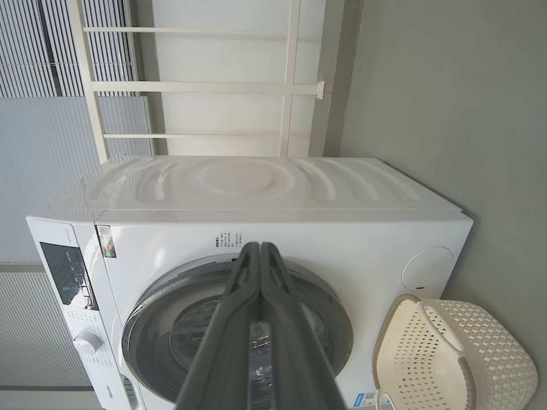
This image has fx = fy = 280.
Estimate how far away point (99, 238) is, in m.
0.464
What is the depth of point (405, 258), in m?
0.507
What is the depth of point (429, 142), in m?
0.627
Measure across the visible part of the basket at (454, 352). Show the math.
Real size ≈ 27.5 cm
Edge pixels: (374, 352), (525, 352)
Size in pixels = 525 − 374 = 151 px
